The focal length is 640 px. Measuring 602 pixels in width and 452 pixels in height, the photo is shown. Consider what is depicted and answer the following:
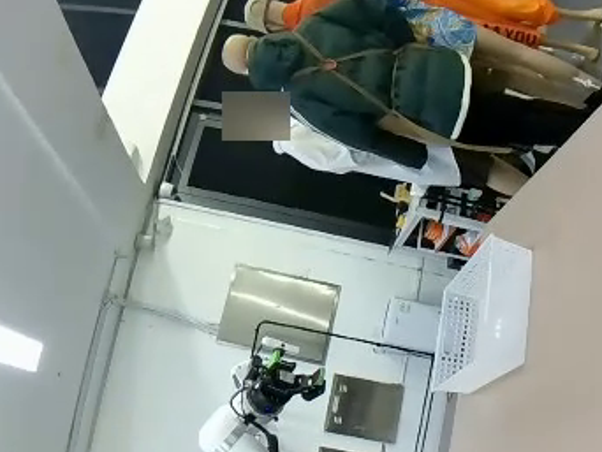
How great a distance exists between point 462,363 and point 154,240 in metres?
3.289

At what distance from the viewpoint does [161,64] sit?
4119mm

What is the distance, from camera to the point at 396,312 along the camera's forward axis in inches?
164.00

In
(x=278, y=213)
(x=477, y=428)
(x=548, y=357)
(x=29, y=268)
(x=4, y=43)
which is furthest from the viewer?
(x=278, y=213)

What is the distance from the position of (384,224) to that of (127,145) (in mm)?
1805

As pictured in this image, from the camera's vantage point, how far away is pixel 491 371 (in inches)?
38.43

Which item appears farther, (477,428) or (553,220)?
(477,428)

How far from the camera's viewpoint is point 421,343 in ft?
13.386

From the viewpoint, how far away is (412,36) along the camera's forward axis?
2356 millimetres

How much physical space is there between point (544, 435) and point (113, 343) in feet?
11.611

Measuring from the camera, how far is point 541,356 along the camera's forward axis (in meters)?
0.837

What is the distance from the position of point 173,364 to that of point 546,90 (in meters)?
2.734

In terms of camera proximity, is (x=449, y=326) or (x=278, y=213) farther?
(x=278, y=213)

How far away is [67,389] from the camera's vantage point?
3272mm

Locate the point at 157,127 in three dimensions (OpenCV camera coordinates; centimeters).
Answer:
(-91.2, -64.0, 399.2)

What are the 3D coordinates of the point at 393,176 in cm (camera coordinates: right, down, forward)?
(38.1, -20.9, 263.8)

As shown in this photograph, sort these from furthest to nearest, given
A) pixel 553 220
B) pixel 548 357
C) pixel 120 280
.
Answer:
pixel 120 280, pixel 553 220, pixel 548 357

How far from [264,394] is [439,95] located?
132.0cm

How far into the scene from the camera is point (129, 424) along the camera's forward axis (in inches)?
148.20

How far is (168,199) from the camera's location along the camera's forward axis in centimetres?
428.6

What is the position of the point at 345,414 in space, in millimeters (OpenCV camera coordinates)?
(285, 1209, 3978)

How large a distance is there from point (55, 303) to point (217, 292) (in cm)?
129.7

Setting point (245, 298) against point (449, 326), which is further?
point (245, 298)
